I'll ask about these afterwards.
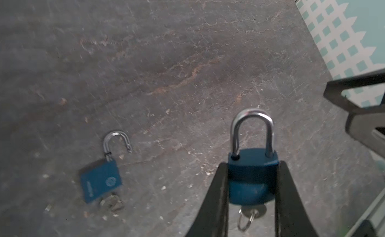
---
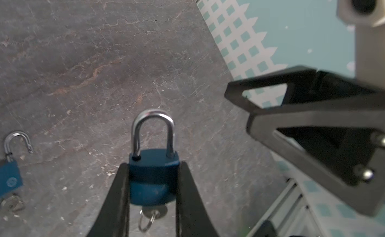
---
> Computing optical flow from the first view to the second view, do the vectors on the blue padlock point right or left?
Left.
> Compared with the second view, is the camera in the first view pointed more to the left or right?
Left.
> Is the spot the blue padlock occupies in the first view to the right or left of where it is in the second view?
Right.
